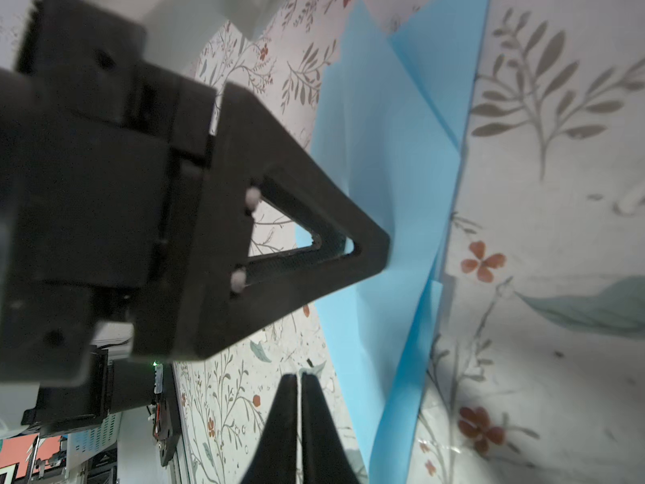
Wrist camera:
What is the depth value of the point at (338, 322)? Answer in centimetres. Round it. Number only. 14
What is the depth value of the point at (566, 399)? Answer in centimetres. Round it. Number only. 8
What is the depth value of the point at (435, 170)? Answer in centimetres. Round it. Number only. 11
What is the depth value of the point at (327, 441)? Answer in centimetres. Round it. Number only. 7
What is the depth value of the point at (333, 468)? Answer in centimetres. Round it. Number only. 6
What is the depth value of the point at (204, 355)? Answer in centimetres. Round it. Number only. 7
